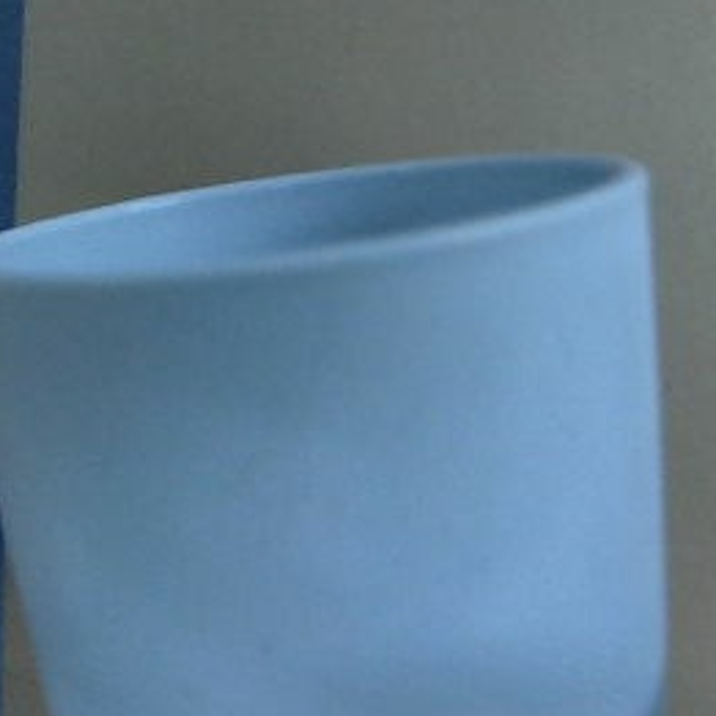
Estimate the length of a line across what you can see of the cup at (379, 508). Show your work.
Actual size ≈ 9.3 cm
Edges: (4, 522), (662, 498)
Apparent size = √((662 - 4)² + (522 - 498)²) = 658 px
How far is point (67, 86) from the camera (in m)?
0.19
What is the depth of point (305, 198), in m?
0.19
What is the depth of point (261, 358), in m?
0.15
